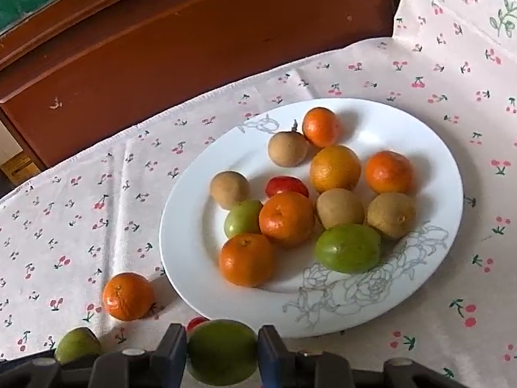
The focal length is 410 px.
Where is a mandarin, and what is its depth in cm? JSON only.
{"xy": [248, 253], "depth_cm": 22.6}
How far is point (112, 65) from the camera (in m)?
0.371
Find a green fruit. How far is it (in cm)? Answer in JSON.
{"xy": [349, 246], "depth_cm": 20.6}
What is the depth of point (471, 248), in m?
0.202
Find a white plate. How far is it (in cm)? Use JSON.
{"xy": [306, 298], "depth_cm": 21.6}
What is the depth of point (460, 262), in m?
0.200
